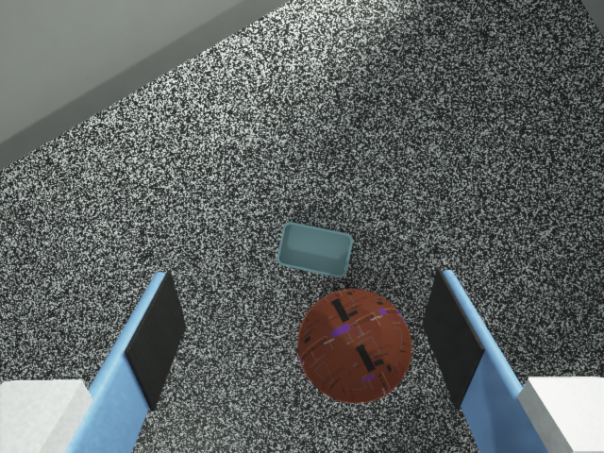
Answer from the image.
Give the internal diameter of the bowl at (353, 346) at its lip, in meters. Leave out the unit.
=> 0.13
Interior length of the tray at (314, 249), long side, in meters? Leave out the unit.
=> 0.09
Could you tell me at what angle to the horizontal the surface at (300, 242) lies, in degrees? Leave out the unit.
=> 0
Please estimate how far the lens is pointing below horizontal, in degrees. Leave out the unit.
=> 86
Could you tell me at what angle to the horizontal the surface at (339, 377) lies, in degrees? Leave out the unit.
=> 41
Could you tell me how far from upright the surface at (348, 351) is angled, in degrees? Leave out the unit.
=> 90
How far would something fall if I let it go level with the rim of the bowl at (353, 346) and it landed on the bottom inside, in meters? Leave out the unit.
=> 0.04
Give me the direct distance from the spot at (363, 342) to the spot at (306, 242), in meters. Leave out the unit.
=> 0.15
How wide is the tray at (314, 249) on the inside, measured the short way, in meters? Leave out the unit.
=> 0.05
